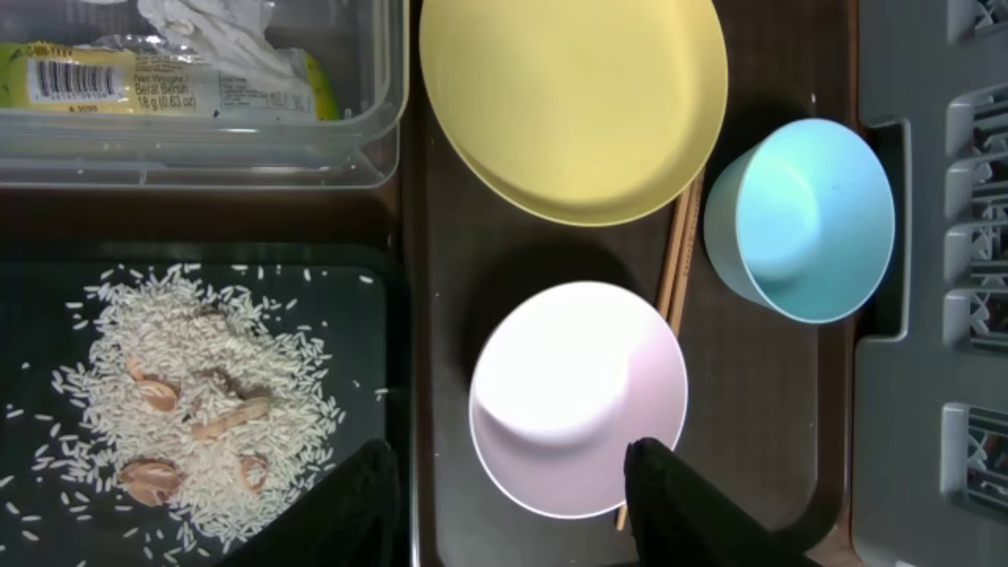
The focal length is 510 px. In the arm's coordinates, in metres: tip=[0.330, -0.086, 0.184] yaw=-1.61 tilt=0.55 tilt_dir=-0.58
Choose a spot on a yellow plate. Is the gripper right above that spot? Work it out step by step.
Yellow plate: at (578, 84)
Spot straight below the gripper: (399, 348)
Error right in the picture ≈ 0.101 m
Error up in the picture ≈ 0.154 m
Picture right, in the arm's axes = (cos(yaw), sin(yaw)) = (cos(-1.61), sin(-1.61)) = (-0.039, -0.999)
Picture up, in the arm's axes = (-sin(yaw), cos(yaw)) = (0.999, -0.039)
Move = error right × picture right + error up × picture up = 0.101 × (-0.039, -0.999) + 0.154 × (0.999, -0.039) = (0.150, -0.107) m
New position = tip + move = (0.330, -0.086) + (0.150, -0.107) = (0.480, -0.193) m
Distance to move = √(0.150² + (-0.107)²) = 0.184 m
Lined up (within 0.02 m)? 0.184 ≥ 0.02, so no
